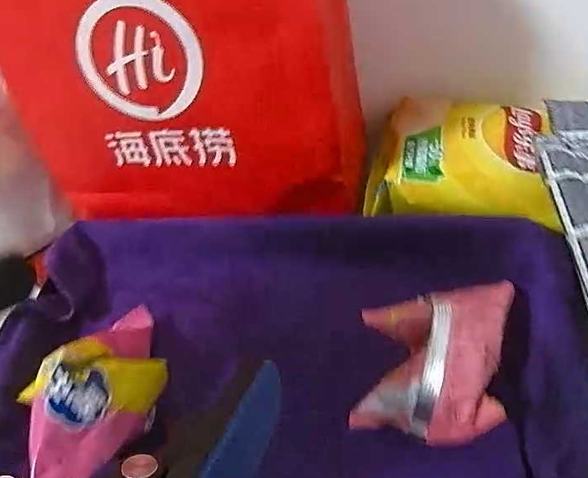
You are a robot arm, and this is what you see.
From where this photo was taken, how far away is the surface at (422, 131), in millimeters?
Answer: 340 millimeters
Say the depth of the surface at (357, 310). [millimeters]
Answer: 305 millimeters
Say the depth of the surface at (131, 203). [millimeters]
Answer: 363 millimeters
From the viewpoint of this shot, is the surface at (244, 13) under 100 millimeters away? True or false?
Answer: False
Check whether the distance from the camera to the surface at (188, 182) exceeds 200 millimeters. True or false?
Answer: True
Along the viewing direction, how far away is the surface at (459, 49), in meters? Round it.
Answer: 0.35 meters
